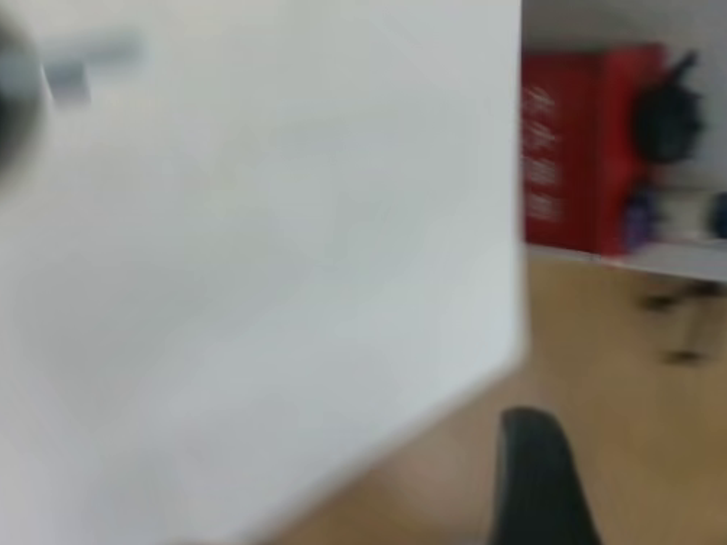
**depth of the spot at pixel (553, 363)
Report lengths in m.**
2.50 metres

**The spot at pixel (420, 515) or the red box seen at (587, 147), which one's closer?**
the red box seen at (587, 147)

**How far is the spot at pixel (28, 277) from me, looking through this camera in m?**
0.47 metres

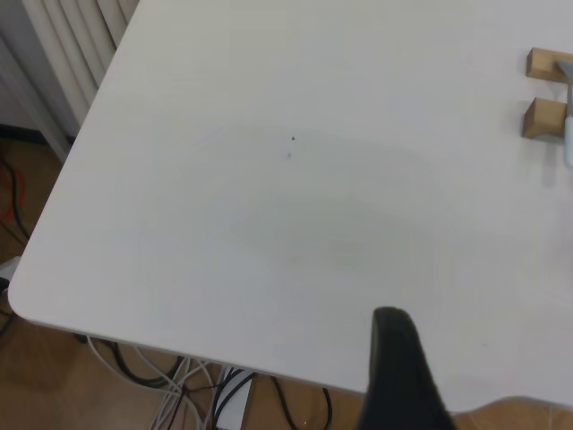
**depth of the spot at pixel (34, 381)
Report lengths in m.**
1.45 metres

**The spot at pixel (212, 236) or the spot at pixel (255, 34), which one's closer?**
the spot at pixel (212, 236)

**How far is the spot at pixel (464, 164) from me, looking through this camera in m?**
0.54 metres

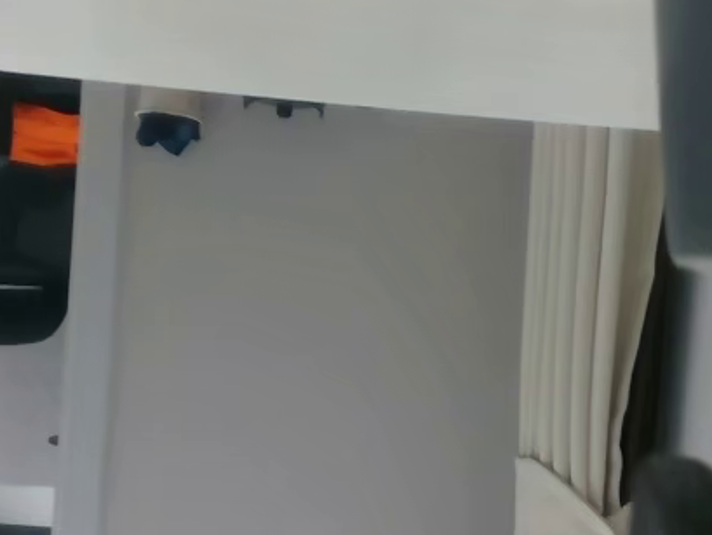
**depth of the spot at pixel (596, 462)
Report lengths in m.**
1.23 metres

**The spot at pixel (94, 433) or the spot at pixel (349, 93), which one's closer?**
the spot at pixel (349, 93)

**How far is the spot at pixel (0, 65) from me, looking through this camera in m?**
0.61 metres

